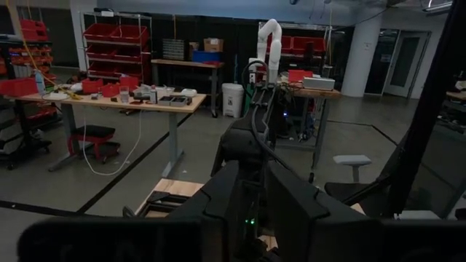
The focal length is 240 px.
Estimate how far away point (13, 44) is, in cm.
270.9
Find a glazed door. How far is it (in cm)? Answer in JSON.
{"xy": [404, 54], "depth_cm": 567.0}
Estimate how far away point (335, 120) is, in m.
4.705
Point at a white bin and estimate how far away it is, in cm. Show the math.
Position in the image: (231, 100)
Edge pixels: (232, 83), (232, 116)
Size in the image = 116 - 83 = 33 px
Real size: about 67.5 cm
Depth = focal length * real size / size in the image = 240 * 67.5 / 33 = 490.9 cm
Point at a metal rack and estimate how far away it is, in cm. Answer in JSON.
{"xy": [88, 44], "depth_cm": 478.3}
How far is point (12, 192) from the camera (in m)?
2.220
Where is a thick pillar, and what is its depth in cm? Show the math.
Position in the image: (364, 51)
Edge pixels: (352, 96), (369, 20)
Size in the image = sqrt((369 - 352)^2 + (96 - 20)^2) = 78 px
Real size: about 174.8 cm
Depth = focal length * real size / size in the image = 240 * 174.8 / 78 = 537.8 cm
